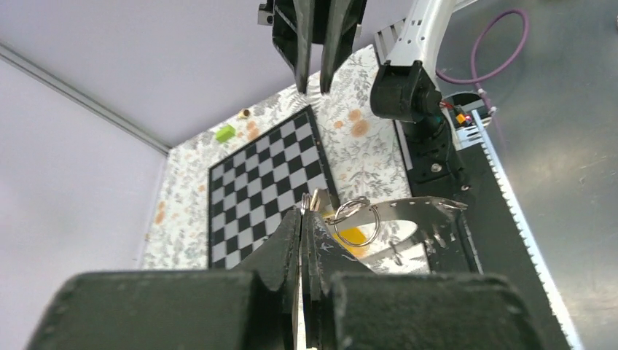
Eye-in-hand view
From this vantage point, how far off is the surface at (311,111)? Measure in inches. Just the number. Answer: 27.3
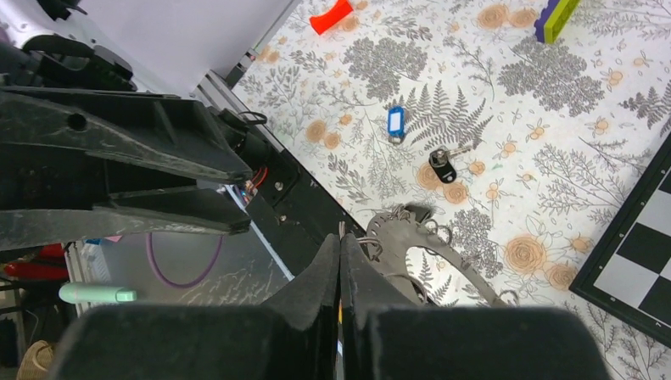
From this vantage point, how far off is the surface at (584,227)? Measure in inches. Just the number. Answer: 14.5
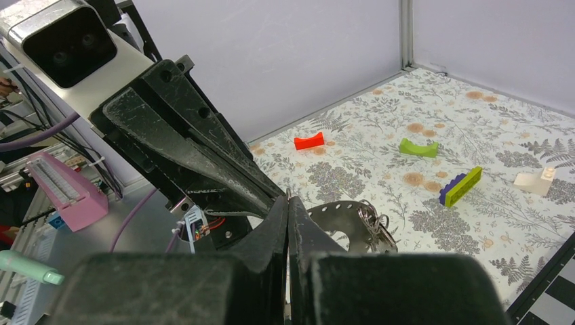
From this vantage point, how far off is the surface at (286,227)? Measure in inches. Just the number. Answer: 4.0
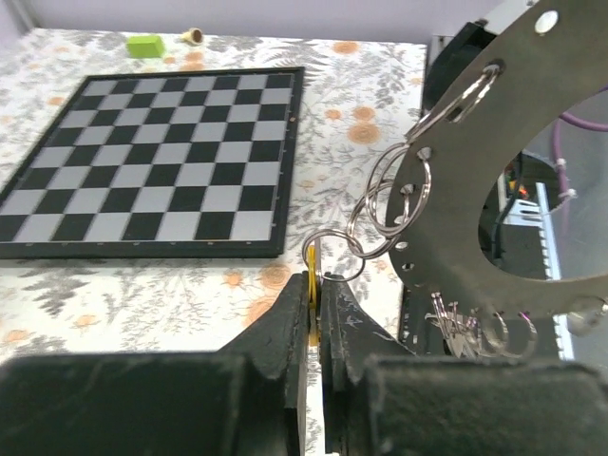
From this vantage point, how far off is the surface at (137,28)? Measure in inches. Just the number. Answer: 29.3
